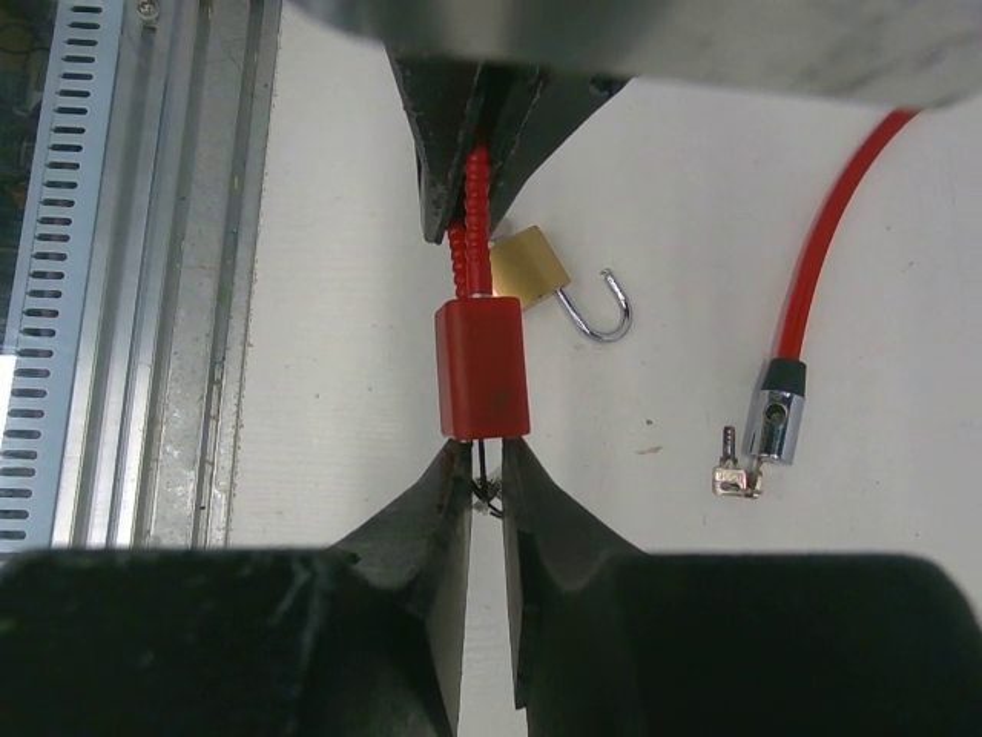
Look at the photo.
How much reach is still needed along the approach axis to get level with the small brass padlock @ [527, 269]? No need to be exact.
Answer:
approximately 7 in
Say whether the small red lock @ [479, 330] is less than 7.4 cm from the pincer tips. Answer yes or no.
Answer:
yes
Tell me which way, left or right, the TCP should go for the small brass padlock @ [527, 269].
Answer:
right
